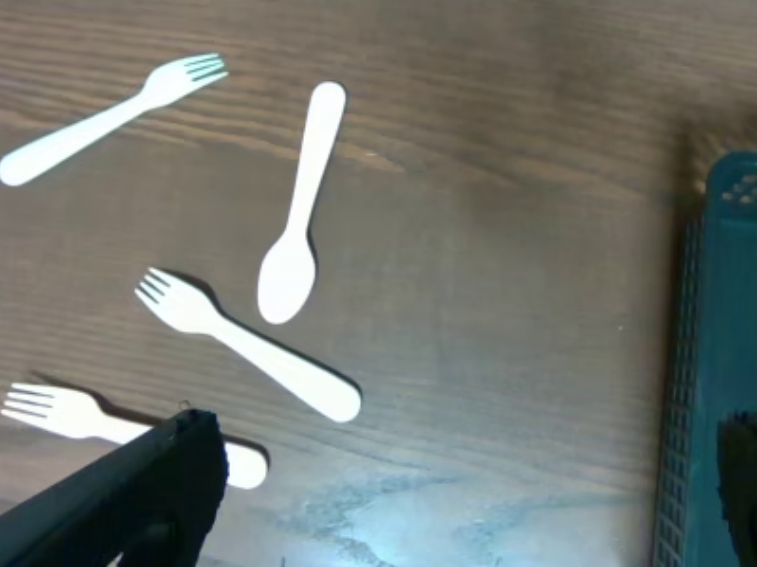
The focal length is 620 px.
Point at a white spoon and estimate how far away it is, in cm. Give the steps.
Position in the image: (291, 266)
Edges: (273, 323), (343, 87)
Size in the image = √((343 − 273)² + (323 − 87)²) = 246 px
Real size ≈ 16.2 cm
Distance = focal length × real size ÷ size in the image = 620 × 16.2 ÷ 246 = 40.8 cm
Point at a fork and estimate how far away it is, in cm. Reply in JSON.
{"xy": [184, 74], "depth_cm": 41.5}
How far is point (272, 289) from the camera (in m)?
0.388
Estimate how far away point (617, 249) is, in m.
0.395
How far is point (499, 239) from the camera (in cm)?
39.6
